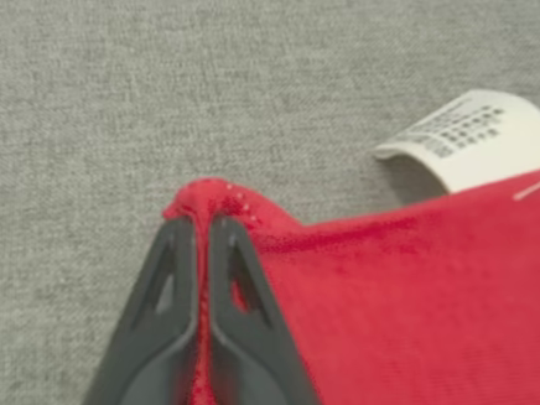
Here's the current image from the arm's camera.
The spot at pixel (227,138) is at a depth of 0.129 m.
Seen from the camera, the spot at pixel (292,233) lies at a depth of 0.110 m.
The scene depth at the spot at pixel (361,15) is 0.161 m.
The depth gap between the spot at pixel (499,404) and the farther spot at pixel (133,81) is 0.041 m.
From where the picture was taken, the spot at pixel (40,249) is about 0.108 m away.
